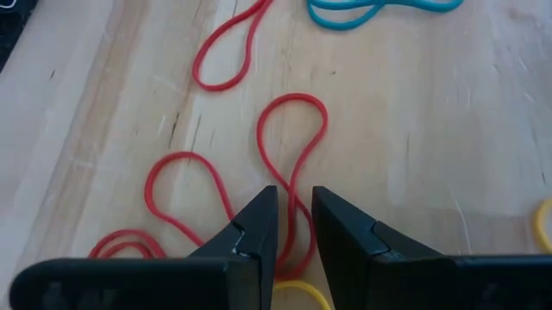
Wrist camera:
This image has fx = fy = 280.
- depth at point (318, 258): 4.1in.
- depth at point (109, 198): 5.1in.
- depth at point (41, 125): 6.0in.
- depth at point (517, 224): 3.7in.
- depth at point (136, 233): 4.7in.
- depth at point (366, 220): 3.0in.
